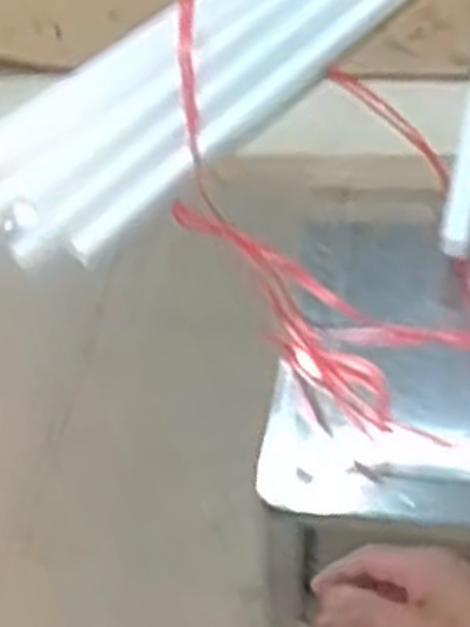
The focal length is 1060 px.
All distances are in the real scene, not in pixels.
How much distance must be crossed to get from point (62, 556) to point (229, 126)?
2.943 feet

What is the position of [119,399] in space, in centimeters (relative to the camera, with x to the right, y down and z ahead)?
(-18.4, 13.7, 168.6)

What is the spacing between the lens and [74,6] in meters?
1.045

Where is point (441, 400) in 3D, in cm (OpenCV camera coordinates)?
(15.7, 6.7, 81.5)

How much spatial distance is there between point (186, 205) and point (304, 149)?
13.2 cm

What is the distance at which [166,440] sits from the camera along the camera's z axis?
1.632 m

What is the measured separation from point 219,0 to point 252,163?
0.473 feet

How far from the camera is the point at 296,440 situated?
782mm

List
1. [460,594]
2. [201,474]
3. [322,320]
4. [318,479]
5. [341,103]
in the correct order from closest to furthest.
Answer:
[460,594], [318,479], [322,320], [341,103], [201,474]

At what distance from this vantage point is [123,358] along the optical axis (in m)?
1.718

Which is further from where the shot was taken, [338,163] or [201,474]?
[201,474]

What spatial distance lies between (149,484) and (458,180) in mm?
896

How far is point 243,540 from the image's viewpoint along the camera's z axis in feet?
5.133

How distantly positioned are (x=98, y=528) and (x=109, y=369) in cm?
26.1

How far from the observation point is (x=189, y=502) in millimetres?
1595

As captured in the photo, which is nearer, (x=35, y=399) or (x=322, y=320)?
(x=322, y=320)

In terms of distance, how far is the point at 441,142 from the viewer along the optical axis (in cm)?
91.1

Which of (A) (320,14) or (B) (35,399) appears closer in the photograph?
(A) (320,14)

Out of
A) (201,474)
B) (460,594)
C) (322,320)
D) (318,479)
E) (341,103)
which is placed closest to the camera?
(460,594)

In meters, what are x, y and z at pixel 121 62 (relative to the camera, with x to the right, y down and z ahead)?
(-0.096, -0.212, 0.908)

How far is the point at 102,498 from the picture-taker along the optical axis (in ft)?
5.361

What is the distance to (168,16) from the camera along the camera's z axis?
92.3 cm

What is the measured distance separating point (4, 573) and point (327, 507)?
995mm
